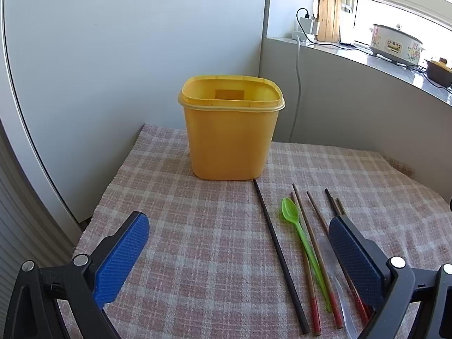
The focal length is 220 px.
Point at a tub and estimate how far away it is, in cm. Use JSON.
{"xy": [231, 132], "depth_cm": 28.2}
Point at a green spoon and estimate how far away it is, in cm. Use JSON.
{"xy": [290, 211], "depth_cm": 28.7}
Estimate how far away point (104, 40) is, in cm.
28.5
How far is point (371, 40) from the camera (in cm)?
73.9
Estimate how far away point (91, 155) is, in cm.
36.6
